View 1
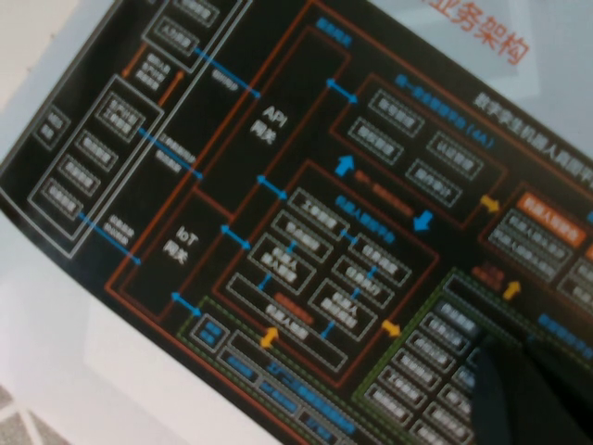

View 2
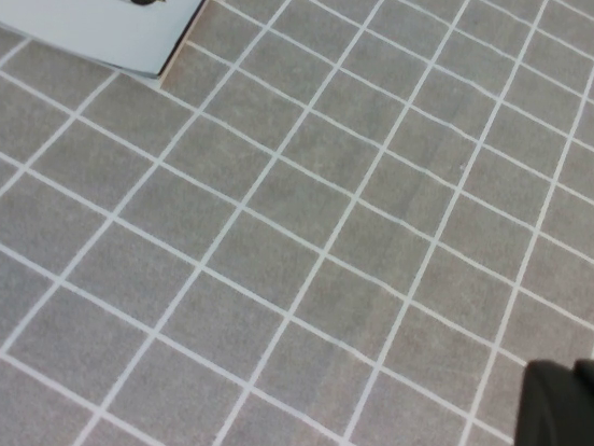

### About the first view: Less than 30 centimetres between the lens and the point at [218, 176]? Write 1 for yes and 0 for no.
1

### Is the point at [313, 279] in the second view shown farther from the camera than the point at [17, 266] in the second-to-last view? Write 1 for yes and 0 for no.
1

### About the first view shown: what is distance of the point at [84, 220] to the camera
14.1 centimetres

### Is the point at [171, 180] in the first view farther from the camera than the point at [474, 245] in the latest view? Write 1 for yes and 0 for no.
0

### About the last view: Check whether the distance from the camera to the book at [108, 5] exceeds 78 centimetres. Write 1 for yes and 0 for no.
0

